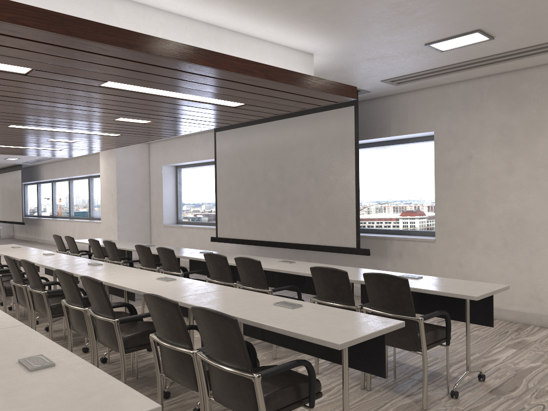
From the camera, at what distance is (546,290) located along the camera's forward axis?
17.4ft

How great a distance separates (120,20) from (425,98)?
14.1ft

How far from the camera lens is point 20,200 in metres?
17.6

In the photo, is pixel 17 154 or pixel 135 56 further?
pixel 17 154

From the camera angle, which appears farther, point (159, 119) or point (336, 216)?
point (336, 216)

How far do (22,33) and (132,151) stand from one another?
8.90m

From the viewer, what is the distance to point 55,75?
3695 millimetres

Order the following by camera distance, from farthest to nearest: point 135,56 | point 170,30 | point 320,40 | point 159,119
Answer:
1. point 159,119
2. point 320,40
3. point 170,30
4. point 135,56

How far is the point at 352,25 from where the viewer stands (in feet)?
13.1

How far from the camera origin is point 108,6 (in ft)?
10.9

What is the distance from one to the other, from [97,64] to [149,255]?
117 inches

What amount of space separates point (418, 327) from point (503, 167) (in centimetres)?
297

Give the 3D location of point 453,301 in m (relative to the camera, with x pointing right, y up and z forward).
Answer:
(1.50, -0.80, 3.97)

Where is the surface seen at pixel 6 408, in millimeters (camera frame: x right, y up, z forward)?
(-898, -680, 1591)

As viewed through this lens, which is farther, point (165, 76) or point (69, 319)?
point (69, 319)

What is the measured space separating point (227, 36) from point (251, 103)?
0.93 metres

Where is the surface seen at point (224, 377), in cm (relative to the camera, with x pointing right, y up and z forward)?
(-25, -87, 242)

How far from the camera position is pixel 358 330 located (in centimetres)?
247

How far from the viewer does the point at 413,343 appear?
3.34 meters

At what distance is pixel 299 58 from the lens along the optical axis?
15.2ft

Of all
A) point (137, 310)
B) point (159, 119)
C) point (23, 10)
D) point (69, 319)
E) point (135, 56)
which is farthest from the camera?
point (137, 310)

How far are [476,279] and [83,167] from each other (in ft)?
40.8

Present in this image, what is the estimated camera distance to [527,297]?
215 inches
